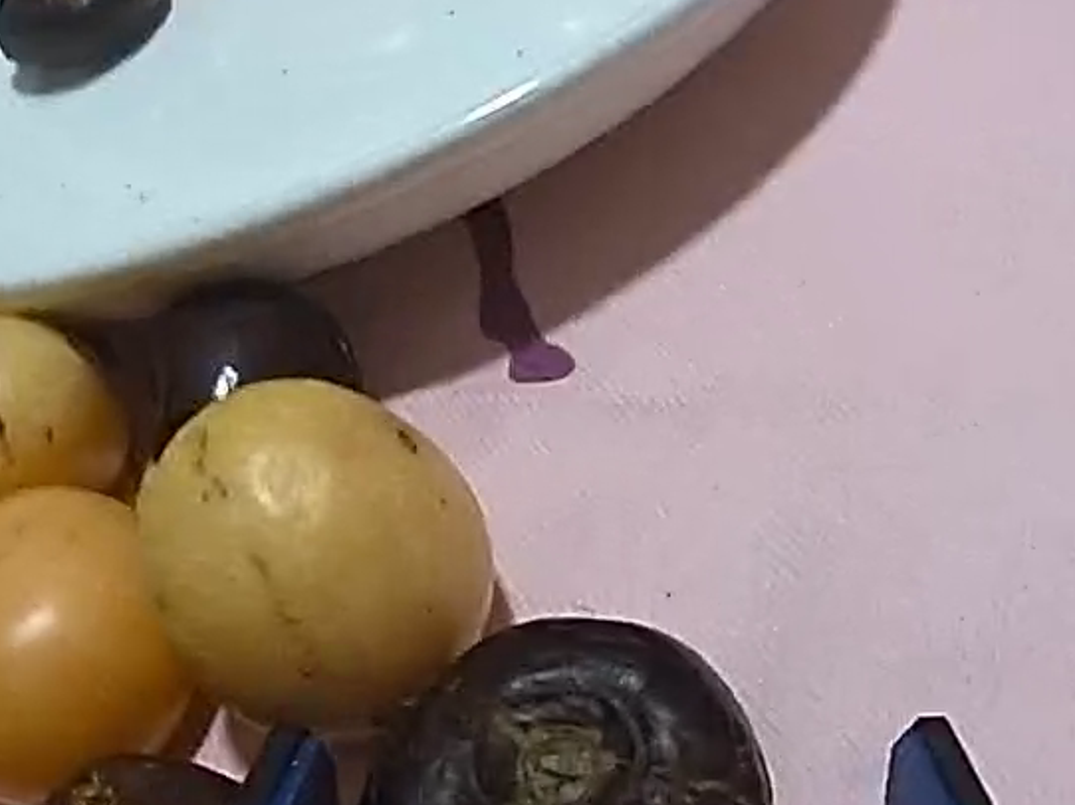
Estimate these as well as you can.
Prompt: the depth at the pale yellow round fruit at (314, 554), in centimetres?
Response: 12.0

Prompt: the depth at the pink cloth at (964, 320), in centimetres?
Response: 16.2

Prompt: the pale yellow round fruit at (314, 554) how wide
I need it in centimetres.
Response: 3.6

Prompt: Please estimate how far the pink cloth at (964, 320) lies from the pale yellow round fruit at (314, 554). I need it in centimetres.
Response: 9.3

